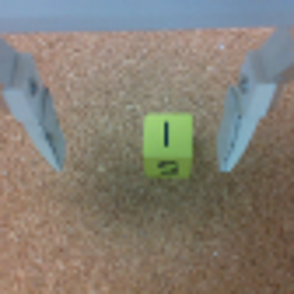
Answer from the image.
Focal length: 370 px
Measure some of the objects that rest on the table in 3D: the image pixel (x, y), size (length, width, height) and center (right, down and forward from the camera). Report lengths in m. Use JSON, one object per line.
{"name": "green cube", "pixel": [166, 134], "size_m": [0.035, 0.034, 0.037], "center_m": [0.016, 0.000, 0.268]}

